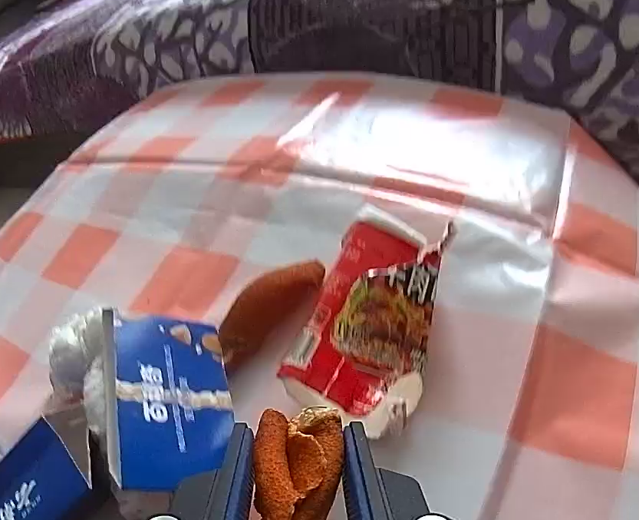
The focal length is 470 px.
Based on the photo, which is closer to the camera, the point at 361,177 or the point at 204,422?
the point at 204,422

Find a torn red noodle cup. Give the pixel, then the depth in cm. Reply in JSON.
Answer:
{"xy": [363, 329], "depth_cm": 17.6}

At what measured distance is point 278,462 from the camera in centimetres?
10.0

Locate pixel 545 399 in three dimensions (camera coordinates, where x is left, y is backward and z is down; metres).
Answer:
(-0.098, -0.180, 0.057)

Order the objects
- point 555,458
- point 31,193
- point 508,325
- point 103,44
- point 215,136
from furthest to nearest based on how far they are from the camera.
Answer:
point 31,193 > point 103,44 > point 215,136 > point 508,325 > point 555,458

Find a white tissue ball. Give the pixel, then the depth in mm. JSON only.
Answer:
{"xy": [71, 352], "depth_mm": 224}

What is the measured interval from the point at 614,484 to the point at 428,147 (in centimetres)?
23.6

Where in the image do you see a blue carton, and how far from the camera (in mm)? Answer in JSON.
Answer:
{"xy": [167, 405], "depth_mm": 178}

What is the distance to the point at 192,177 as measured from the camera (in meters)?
0.34

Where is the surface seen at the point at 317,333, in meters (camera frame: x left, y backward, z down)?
(0.001, -0.184, 0.029)

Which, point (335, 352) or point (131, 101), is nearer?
point (335, 352)

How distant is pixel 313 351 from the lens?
18.1 centimetres

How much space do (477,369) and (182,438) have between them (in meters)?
0.13

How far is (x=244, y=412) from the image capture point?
0.695 ft

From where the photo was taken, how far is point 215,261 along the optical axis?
28.6 centimetres

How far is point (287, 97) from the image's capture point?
0.41 m

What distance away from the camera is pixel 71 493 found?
16.1cm

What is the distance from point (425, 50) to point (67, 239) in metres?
0.35

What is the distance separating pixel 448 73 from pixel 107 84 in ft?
1.59

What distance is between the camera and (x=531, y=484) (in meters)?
0.16

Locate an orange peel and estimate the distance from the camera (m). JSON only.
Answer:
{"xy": [294, 490], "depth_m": 0.096}
